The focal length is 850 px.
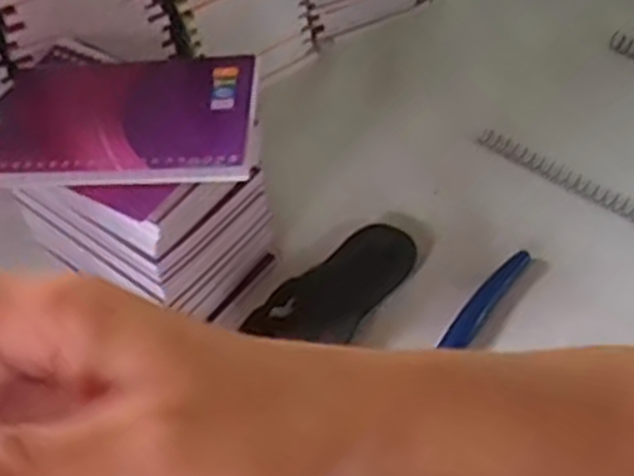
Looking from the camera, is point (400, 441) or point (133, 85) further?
point (133, 85)

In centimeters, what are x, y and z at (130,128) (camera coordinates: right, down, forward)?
(-9.3, -5.5, 42.8)

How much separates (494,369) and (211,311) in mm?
273

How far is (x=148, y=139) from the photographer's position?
0.423m

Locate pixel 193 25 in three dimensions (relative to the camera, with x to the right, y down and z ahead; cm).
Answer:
(-7.9, -13.5, 54.5)

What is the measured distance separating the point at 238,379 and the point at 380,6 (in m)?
0.492

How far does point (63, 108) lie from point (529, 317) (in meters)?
0.282

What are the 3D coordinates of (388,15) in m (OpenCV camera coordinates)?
(0.054, -0.169, 0.647)

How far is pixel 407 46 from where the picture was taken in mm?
621

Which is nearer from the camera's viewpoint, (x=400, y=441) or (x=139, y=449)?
(x=139, y=449)

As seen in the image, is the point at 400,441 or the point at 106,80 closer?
the point at 400,441

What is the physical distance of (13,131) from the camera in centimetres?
44.1

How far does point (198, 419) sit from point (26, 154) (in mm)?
279

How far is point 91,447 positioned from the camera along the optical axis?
0.175m

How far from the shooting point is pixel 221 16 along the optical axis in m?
0.551

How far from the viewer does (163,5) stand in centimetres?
51.8

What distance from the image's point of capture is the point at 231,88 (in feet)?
1.453

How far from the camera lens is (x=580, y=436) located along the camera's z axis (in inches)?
10.66

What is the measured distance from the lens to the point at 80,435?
176mm

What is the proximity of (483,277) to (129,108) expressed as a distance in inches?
8.93

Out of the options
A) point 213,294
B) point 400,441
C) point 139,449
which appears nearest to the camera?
point 139,449

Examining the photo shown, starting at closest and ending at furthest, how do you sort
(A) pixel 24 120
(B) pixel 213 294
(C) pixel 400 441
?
1. (C) pixel 400 441
2. (A) pixel 24 120
3. (B) pixel 213 294

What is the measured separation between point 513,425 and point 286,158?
30.4 centimetres
